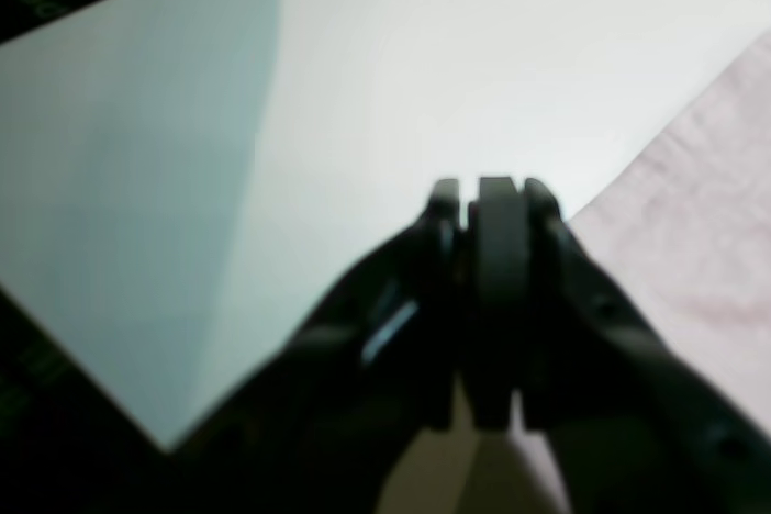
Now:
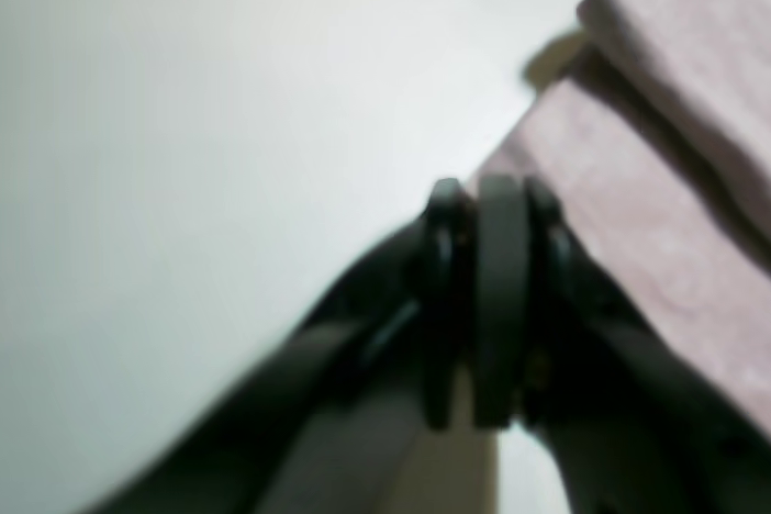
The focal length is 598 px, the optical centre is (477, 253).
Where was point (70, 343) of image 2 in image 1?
hidden
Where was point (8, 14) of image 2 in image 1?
[370, 148]
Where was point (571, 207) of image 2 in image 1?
[619, 219]
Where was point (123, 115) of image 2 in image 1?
[422, 186]
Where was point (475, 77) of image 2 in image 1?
[566, 164]
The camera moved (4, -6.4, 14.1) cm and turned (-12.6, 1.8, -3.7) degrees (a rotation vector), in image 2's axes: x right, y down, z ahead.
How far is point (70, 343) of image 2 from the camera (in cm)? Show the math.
Match in image 1: hidden, so can't triangulate
Estimated depth: about 10.6 cm
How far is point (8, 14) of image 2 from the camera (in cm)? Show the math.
Match in image 1: (370, 148)
Lens distortion: small
With the camera's turn undone = (370, 148) rotated by (12.6, -1.8, 3.7) degrees = (354, -5)
Shift in x = 354 - 8 = 346 px
Pixels from centre = 354 - 477 = -123 px
Depth = (focal length * move right - pixels from centre * move ahead) / shift = (598 * 4 - (-123) * 14.1) / 346 = (2392 - (-1734.3)) / 346 = 4126.3 / 346 = 11.9 cm
